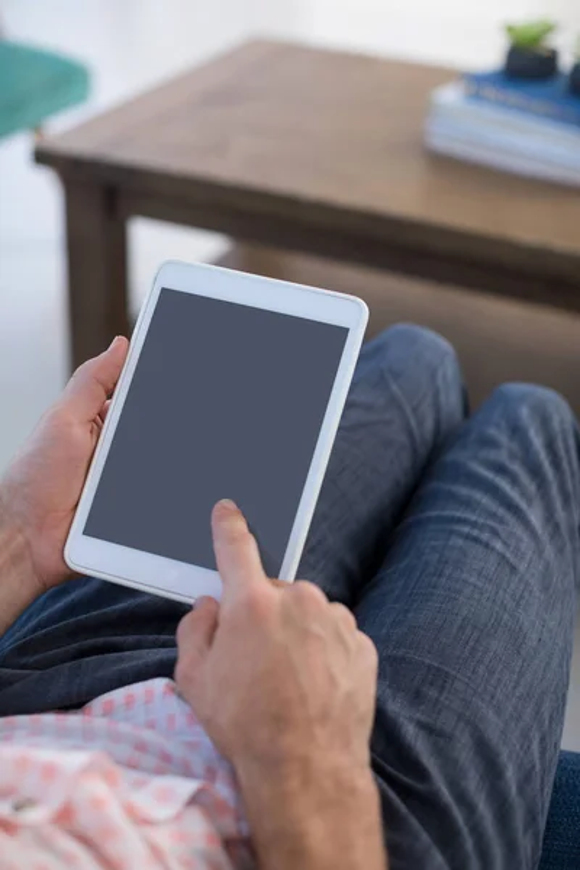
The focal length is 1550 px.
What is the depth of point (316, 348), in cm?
96.3
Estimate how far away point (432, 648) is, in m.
0.969
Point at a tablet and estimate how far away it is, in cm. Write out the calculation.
Pixel: (216, 428)
Opposite edges: (126, 585), (297, 286)
Apparent span = sqrt((297 - 126)^2 + (585 - 286)^2) = 344 px
True span: about 21.5 cm
Distance = focal length * true span / apparent span = 1550 * 21.5 / 344 = 96.9 cm
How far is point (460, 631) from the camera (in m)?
0.981
